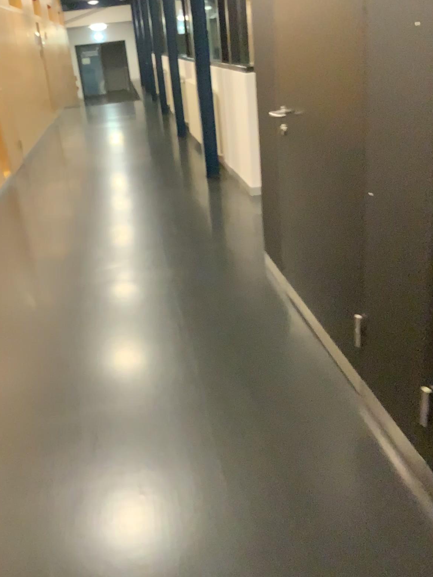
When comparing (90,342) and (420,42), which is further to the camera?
(90,342)

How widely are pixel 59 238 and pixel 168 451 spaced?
3.07 metres

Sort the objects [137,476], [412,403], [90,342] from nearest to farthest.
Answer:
1. [412,403]
2. [137,476]
3. [90,342]

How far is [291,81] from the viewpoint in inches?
109

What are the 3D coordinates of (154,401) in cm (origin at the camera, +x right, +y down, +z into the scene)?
(-26, 48, 256)

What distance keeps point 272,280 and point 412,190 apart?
1.95m

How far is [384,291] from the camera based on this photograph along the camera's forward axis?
2093mm

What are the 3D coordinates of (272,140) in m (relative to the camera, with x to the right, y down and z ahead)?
(0.30, -0.79, 3.23)

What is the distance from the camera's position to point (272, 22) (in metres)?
2.93

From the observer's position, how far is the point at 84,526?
191 centimetres

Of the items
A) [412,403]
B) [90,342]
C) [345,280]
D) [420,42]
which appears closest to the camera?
[420,42]

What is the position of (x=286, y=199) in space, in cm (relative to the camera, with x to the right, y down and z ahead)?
(36, -46, 312)

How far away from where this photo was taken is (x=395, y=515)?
185 centimetres

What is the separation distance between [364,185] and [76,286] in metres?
2.31

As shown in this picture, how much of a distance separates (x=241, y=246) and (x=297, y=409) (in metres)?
2.02

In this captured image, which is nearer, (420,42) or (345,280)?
(420,42)

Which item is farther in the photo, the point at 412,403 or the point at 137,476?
the point at 137,476

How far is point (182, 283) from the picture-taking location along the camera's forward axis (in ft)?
12.3

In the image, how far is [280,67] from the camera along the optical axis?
2913 millimetres

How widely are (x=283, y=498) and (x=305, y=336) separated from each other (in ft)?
3.78

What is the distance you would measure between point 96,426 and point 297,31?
186 centimetres

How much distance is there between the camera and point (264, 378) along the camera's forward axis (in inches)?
105

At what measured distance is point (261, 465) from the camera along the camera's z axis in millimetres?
2114
